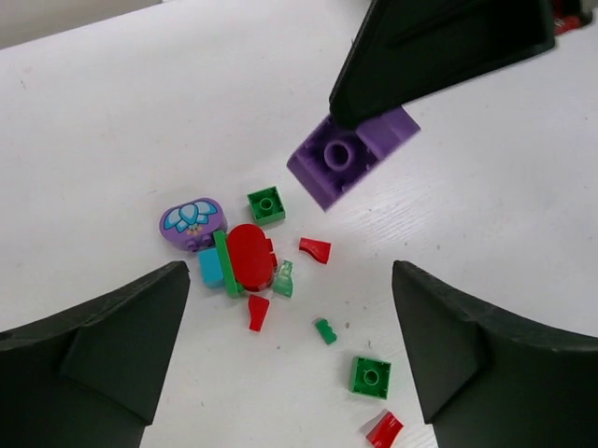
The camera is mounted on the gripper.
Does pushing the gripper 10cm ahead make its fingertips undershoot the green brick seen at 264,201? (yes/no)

yes

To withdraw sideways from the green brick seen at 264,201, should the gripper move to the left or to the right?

right

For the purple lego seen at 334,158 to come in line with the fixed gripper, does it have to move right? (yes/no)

no

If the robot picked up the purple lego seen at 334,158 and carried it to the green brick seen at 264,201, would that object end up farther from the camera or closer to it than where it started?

farther

